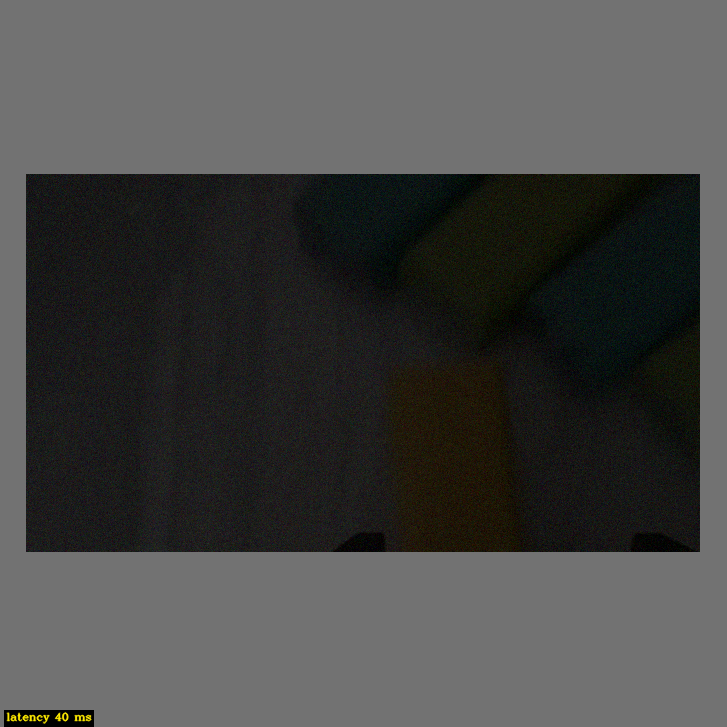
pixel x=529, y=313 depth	15 centimeters
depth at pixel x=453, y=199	16 centimeters
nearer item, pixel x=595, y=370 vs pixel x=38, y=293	pixel x=595, y=370
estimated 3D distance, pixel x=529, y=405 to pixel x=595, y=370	2 centimeters
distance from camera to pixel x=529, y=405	16 centimeters
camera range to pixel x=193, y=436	16 centimeters
